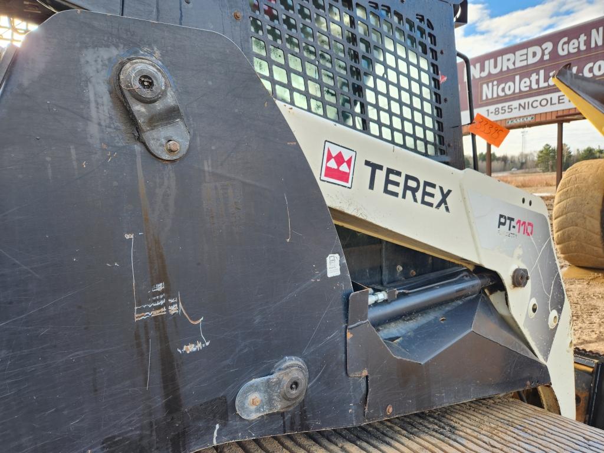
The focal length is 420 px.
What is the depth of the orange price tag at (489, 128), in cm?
181.4
